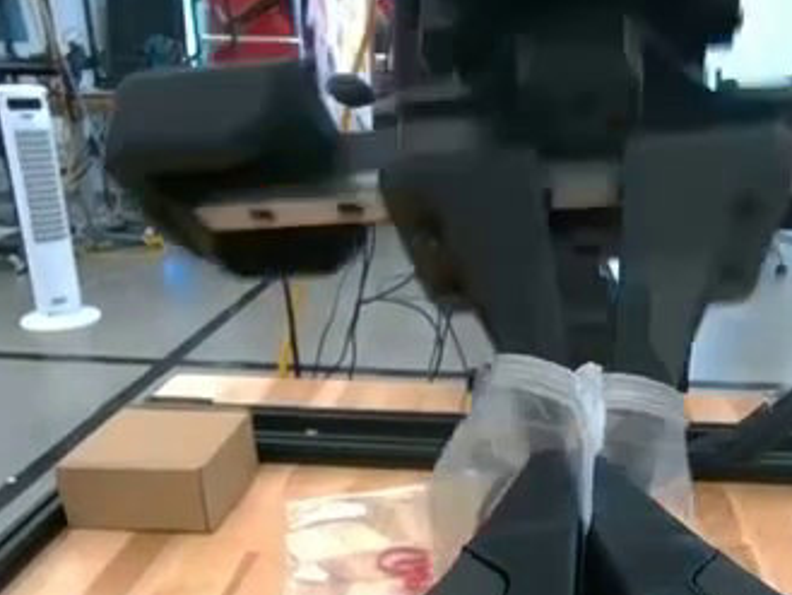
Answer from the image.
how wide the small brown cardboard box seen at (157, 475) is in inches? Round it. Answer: 5 inches
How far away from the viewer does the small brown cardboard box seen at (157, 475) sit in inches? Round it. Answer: 21 inches
